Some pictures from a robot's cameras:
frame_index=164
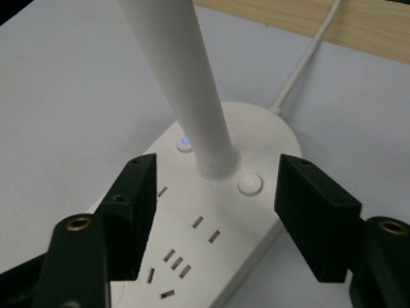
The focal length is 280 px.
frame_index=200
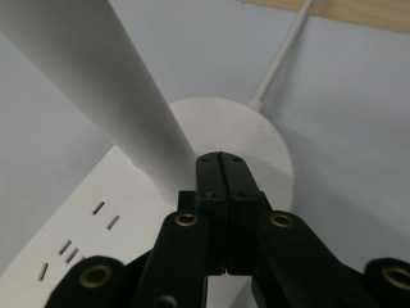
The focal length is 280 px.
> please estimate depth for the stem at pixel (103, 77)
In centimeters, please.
6.4
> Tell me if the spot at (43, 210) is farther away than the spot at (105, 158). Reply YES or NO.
YES
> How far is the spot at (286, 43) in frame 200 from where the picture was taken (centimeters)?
19.3
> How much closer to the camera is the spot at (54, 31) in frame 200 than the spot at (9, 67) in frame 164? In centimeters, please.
30.8
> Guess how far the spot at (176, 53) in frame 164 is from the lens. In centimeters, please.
9.6
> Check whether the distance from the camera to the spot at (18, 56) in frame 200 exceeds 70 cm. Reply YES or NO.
NO
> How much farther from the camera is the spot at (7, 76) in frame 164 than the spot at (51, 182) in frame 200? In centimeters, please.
15.7
